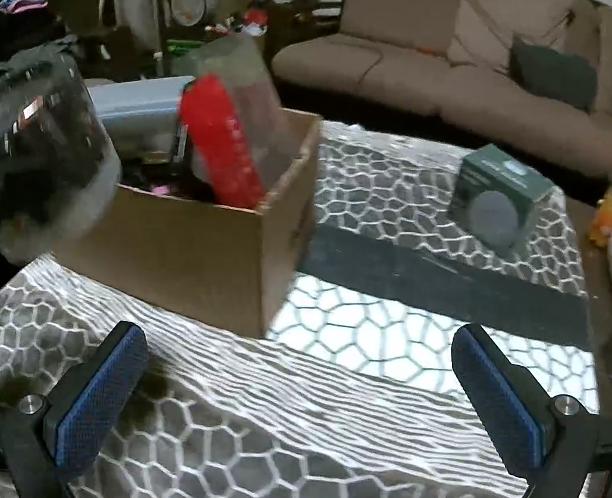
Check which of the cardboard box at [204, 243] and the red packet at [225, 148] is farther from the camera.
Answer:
cardboard box
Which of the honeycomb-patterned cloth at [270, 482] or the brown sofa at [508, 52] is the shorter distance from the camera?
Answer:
honeycomb-patterned cloth
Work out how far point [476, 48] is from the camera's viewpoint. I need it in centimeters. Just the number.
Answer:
122.2
